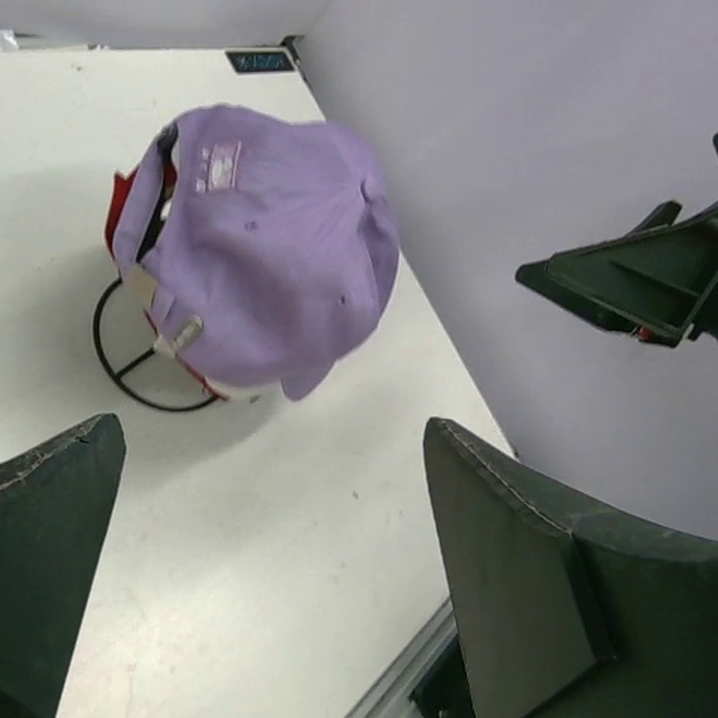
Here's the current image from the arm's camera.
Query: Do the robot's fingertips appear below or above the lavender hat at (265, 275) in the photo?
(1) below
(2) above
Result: 1
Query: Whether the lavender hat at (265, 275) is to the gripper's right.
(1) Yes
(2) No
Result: 2
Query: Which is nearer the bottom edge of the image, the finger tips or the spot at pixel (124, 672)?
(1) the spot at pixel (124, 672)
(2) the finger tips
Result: 1
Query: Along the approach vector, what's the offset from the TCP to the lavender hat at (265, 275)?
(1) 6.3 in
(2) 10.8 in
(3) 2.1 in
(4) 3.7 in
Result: 1
